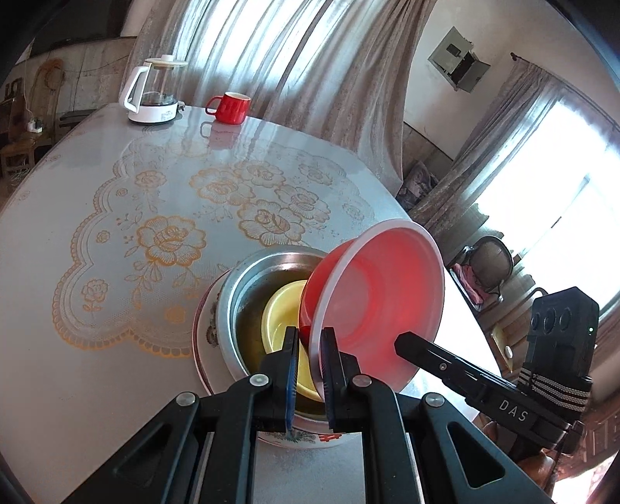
For this image, is the camera closer to the red bowl at pixel 380,306 or not, when compared with the red mug at pixel 231,107? -> yes
Which one is deeper in the image, the surface at 238,196 or the chair at pixel 488,268? -> chair at pixel 488,268
What's the range from the camera to the round table at pixel 116,194? Give it in millimeters. Number only. -> 262
Is the surface at 210,429 more in the foreground than the steel bowl at pixel 248,295? -> yes
From this vantage point, how far off is the patterned plate at pixel 204,330? Give it in millimeters. Number only. -> 186
what is distance of the surface at 415,111 to the camera
Give it in millimeters. Number only. -> 1840
Between the surface at 256,179 and the surface at 409,160, which is at greater depth? -> surface at 409,160
What's the 3D distance the round table at pixel 116,194 to the patterned plate at pixel 204,330? Give it in millimeters. Number only. -> 271
